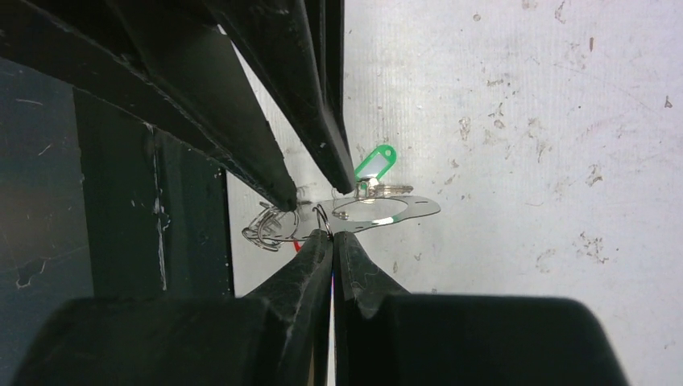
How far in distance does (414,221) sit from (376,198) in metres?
0.043

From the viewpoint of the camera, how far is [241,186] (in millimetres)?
332

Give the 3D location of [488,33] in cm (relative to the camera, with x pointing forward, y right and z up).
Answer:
(31.9, 13.8, 14.7)

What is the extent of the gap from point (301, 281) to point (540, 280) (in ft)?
1.087

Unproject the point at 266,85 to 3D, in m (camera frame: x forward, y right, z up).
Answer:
(0.092, -0.019, 0.028)

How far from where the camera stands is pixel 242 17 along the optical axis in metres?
0.076

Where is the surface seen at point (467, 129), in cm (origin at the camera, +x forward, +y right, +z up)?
(32.7, 12.0, 5.9)

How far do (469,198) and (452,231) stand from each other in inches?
1.40

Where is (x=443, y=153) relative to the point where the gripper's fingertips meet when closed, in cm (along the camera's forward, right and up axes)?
(17.9, 10.1, 5.4)

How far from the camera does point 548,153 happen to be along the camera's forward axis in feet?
1.078

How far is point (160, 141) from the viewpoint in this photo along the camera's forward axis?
0.326m

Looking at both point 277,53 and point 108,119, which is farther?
point 108,119

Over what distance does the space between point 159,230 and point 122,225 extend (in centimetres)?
3.6

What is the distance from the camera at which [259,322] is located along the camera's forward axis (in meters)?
0.041

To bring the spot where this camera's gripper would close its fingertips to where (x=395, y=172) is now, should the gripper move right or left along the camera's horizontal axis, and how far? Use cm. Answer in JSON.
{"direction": "right", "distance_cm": 5.6}

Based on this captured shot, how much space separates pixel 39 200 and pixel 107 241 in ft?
0.250

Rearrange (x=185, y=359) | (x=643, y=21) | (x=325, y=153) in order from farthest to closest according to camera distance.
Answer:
(x=643, y=21)
(x=325, y=153)
(x=185, y=359)

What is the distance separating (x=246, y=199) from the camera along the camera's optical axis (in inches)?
13.10

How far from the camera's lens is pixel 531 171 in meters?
0.330

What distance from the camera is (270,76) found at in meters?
0.089

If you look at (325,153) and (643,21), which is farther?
(643,21)

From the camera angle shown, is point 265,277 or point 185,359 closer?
point 185,359

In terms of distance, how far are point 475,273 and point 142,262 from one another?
1.056 feet

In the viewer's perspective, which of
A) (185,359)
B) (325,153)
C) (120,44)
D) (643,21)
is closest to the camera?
(185,359)

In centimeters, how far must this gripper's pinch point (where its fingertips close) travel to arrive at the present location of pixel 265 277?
21.2

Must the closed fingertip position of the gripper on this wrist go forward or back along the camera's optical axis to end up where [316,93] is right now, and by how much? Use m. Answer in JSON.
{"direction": "back", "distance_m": 0.053}

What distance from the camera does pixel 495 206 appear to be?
333 mm
